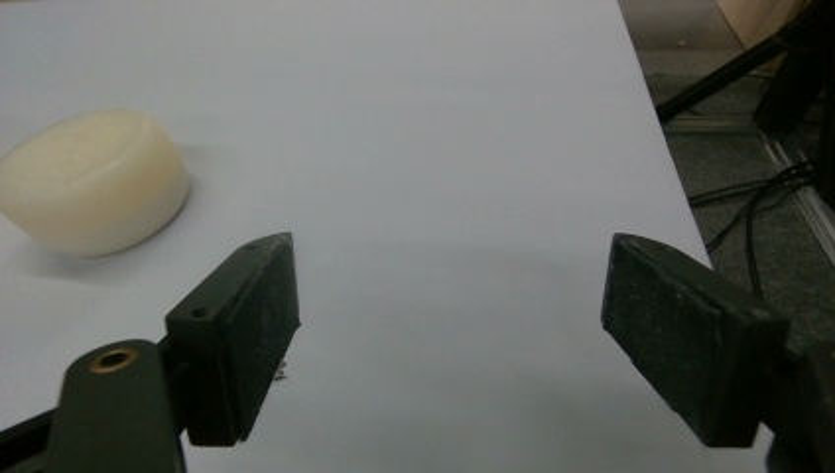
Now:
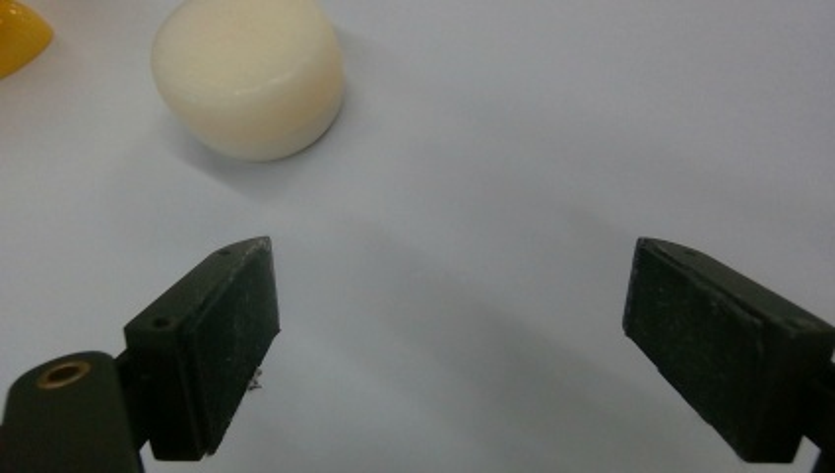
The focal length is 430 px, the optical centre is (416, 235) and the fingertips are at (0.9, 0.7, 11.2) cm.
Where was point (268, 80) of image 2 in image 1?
[102, 168]
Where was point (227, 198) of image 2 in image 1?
[82, 291]
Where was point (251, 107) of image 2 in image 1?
[87, 192]
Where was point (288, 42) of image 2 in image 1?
[119, 140]
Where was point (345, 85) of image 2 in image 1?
[189, 179]
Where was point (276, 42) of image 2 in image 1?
[108, 142]
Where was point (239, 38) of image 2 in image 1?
[75, 147]
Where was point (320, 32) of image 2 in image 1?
[147, 128]
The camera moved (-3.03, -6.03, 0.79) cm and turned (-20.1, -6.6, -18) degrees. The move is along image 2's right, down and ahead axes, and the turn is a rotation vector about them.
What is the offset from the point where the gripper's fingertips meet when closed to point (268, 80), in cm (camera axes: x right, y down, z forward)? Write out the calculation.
Match in image 1: (102, 168)
Lens distortion: small
With the camera's turn undone = (102, 168) rotated by (20.1, 6.6, 18) degrees = (191, -89)
Parallax in y = -89 - 80 = -169 px
Pixels from centre = -89 - 235 = -324 px
Depth = (focal length × move down - pixels from centre × move ahead) / parallax = (430 × (-6.03) - (-324) × 0.79) / (-169) = (-2592.9 - (-255.96)) / (-169) = -2336.94 / (-169) = 13.8 cm
Right of the camera = (x - centre x) × depth / focal length = (268 - 416) × 13.8 / 430 = -4.7 cm
Down from the camera = (y - centre y) × depth / focal length = (80 - 235) × 13.8 / 430 = -5.0 cm
Offset = (right, down, depth) - fingertips = (-4.7, -5.0, 13.8) - (0.9, 0.7, 11.2) = (-5.6, -5.7, 2.6) cm
Would the fingertips close on that exact spot? no
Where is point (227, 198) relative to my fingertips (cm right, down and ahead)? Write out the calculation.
Match in image 1: (82, 291)
Lens distortion: small
With the camera's turn undone = (82, 291) rotated by (20.1, 6.6, 18) degrees = (161, 45)
Parallax in y = 45 - 198 = -153 px
Pixels from centre = 45 - 235 = -190 px
Depth = (focal length × move down - pixels from centre × move ahead) / parallax = (430 × (-6.03) - (-190) × 0.79) / (-153) = (-2592.9 - (-150.1)) / (-153) = -2442.8 / (-153) = 16.0 cm
Right of the camera = (x - centre x) × depth / focal length = (227 - 416) × 16.0 / 430 = -7.0 cm
Down from the camera = (y - centre y) × depth / focal length = (198 - 235) × 16.0 / 430 = -1.4 cm
Offset = (right, down, depth) - fingertips = (-7.0, -1.4, 16.0) - (0.9, 0.7, 11.2) = (-7.9, -2.1, 4.8) cm
Would the fingertips close on that exact spot? no
